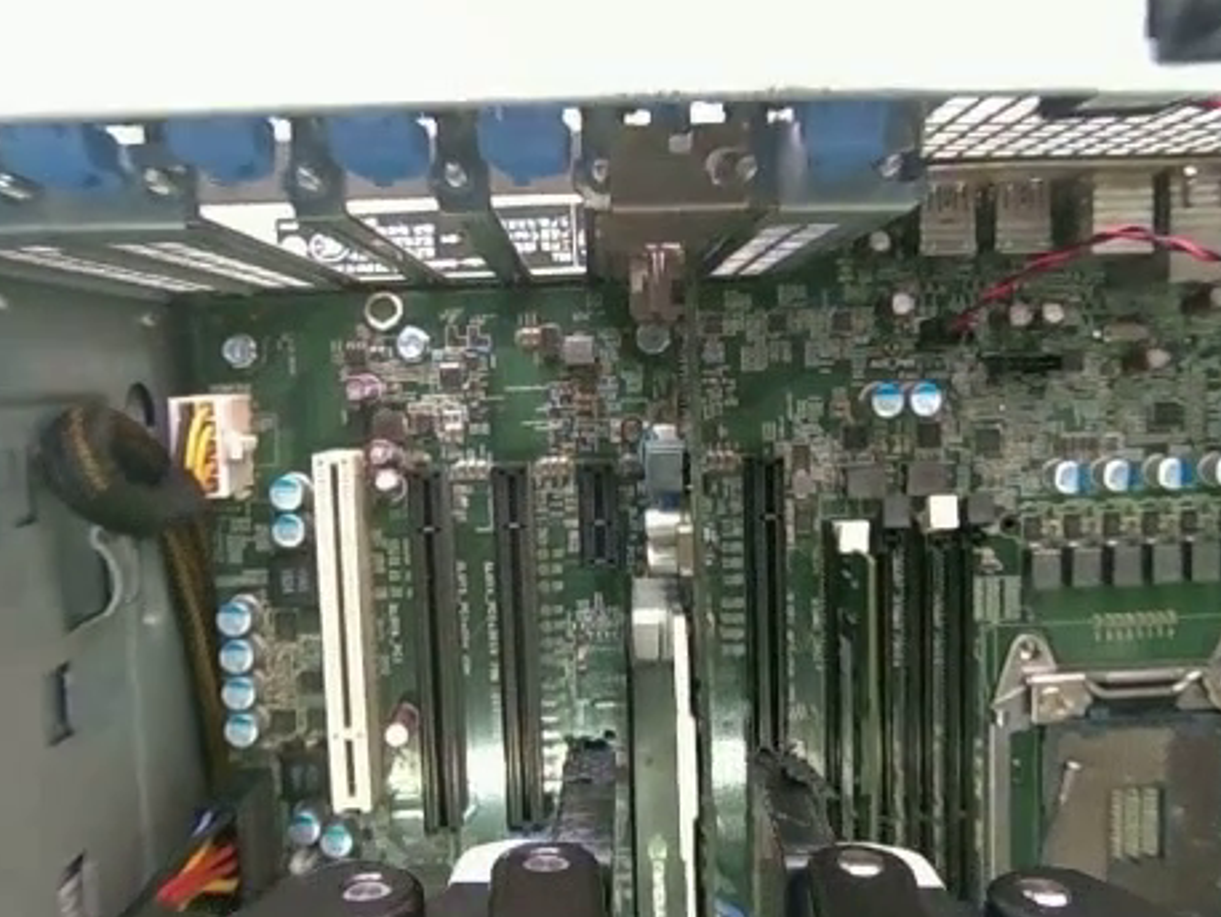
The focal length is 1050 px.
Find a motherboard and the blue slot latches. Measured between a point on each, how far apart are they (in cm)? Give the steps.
Motherboard: pixel (1118, 379), depth ≈ 26.2 cm
Blue slot latches: pixel (385, 153), depth ≈ 13.5 cm
Difference in the image plane ≈ 15.5 cm
Depth difference = 26.2 - 13.5 = 12.7 cm
Straight-line distance = sqrt(difference in the image plane^2 + depth difference^2) = sqrt(15.5^2 + 12.7^2) = 20.0 cm
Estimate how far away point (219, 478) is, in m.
0.233
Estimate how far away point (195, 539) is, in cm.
24.9
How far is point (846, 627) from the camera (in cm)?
25.9
